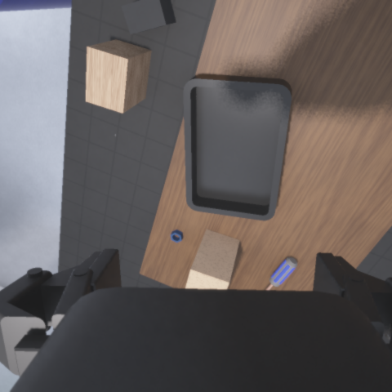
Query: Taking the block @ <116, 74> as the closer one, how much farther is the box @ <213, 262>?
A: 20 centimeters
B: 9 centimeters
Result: B
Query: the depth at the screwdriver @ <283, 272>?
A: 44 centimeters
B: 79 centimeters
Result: A
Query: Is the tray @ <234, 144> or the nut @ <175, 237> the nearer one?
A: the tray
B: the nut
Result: A
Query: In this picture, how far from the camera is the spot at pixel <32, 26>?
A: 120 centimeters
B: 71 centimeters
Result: A
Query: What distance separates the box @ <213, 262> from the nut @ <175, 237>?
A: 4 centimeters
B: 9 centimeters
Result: B
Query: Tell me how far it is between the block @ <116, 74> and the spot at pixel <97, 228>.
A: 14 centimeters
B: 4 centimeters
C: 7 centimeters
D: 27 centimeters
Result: D
